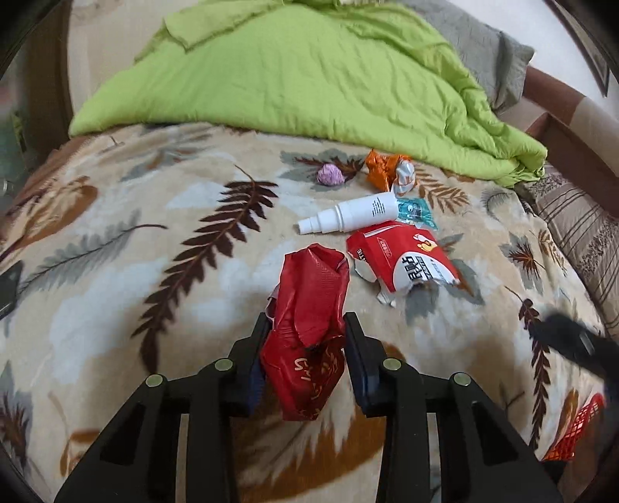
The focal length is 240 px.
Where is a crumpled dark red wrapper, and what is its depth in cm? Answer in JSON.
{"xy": [310, 321], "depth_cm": 10.4}
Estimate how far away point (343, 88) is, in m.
0.400
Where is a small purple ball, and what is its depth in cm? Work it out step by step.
Pixel: (331, 175)
Endpoints: (316, 174), (343, 174)
Span in pixels = 343 - 316 = 27 px
Physical span ≈ 3.4 cm
Distance from the camera = focal length · physical span / span in pixels = 240 · 3.4 / 27 = 30.2 cm
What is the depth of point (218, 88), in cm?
33.1
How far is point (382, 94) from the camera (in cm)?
41.1
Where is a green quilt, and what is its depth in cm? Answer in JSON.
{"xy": [310, 74], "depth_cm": 37.1}
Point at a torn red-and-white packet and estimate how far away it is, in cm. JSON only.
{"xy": [402, 263], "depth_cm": 18.0}
